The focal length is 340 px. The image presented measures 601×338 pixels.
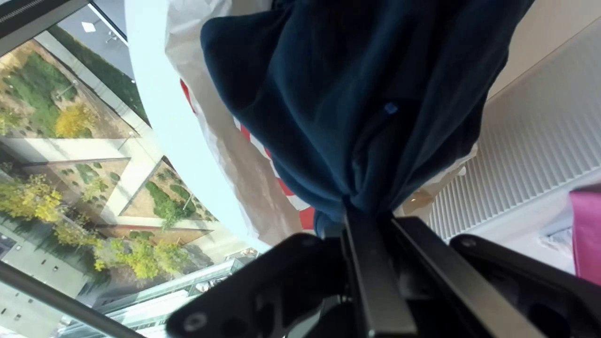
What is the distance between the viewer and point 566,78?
0.33 meters

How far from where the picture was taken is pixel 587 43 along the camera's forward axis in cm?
32.9

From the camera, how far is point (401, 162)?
0.14 m

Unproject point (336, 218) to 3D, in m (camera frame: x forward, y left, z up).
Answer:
(0.156, -0.016, -0.021)

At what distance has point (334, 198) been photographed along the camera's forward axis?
152 millimetres

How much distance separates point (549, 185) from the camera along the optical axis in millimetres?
287

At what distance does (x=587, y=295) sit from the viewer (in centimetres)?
9.5

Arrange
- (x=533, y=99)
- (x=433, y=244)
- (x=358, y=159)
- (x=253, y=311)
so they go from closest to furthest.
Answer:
1. (x=253, y=311)
2. (x=433, y=244)
3. (x=358, y=159)
4. (x=533, y=99)

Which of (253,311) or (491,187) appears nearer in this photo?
(253,311)

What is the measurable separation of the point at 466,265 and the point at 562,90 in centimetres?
31.7

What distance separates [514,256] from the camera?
4.47 inches

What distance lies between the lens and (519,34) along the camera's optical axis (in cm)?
36.0

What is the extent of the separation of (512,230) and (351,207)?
25.7 centimetres

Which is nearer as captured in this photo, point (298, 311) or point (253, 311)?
point (253, 311)

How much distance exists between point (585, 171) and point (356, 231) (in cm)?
24.7

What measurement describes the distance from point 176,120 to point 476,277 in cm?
51.7

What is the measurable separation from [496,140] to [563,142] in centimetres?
7.3

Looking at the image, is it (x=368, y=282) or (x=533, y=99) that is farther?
(x=533, y=99)

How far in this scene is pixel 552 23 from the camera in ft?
1.13

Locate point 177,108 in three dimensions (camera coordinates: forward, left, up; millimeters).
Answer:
(516, 186, 94)

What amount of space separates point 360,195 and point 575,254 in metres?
0.25

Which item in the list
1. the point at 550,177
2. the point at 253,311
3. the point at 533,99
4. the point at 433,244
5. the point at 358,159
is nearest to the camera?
the point at 253,311

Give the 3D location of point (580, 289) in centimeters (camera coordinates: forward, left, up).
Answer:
(9.8, -7.9, -3.4)
